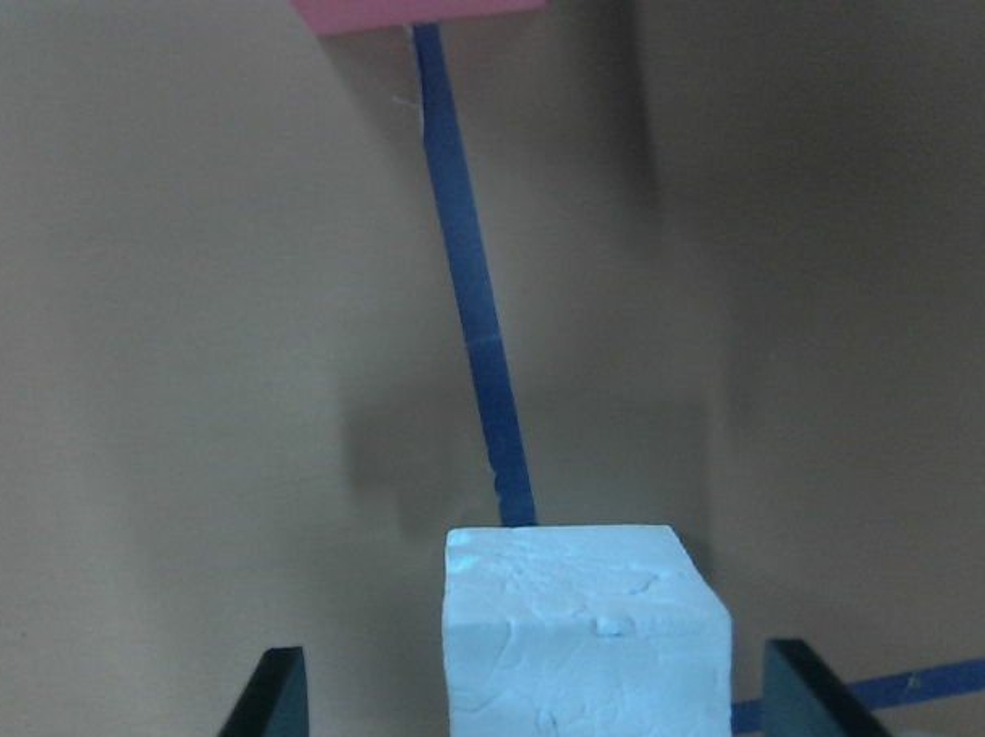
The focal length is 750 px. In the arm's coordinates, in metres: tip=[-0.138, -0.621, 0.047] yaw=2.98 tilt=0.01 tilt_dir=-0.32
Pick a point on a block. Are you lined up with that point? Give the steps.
Block: at (581, 645)
Spot straight below the gripper: (530, 659)
Gap right in the image ≈ 0.010 m
Gap up in the image ≈ 0.008 m
Image right, in the arm's axes = (cos(yaw), sin(yaw)) = (cos(2.98), sin(2.98)) = (-0.987, 0.161)
Image up, in the arm's axes = (-sin(yaw), cos(yaw)) = (-0.161, -0.987)
Move = gap right × image right + gap up × image up = 0.010 × (-0.987, 0.161) + 0.008 × (-0.161, -0.987) = (-0.011, -0.006) m
Goal = tip + move = (-0.138, -0.621) + (-0.011, -0.006) = (-0.149, -0.627) m
Distance to move = √((-0.011)² + (-0.006)²) = 0.013 m
Lined up (within 0.02 m)? 0.013 < 0.02, so yes
